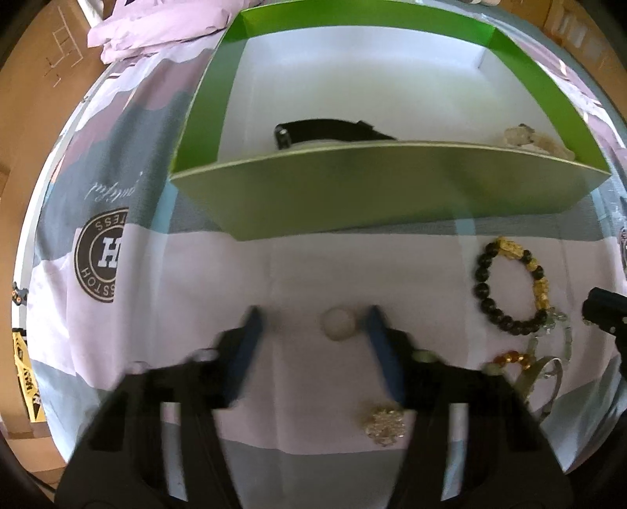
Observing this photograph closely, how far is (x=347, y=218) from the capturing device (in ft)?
0.398

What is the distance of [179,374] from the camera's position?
65 millimetres

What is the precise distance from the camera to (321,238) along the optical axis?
13.6 centimetres

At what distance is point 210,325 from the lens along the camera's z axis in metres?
0.126

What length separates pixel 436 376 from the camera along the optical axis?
0.062 metres

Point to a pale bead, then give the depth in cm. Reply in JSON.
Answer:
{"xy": [337, 323], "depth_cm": 12.2}

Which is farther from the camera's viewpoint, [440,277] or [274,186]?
[440,277]

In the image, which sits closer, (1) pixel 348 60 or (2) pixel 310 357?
(2) pixel 310 357

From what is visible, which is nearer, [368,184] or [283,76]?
[368,184]

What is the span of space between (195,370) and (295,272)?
0.077 m

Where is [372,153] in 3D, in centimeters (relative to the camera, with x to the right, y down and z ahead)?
(1.8, -3.0, 7.0)

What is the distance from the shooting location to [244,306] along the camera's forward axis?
0.419ft

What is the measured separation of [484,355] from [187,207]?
0.215m

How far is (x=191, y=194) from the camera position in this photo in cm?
8.3

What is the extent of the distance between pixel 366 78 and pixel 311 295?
19.3cm

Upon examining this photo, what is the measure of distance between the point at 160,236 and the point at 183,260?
0.030m

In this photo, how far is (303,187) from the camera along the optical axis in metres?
0.089

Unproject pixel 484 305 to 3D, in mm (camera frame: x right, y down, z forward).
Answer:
(100, 33, 112)
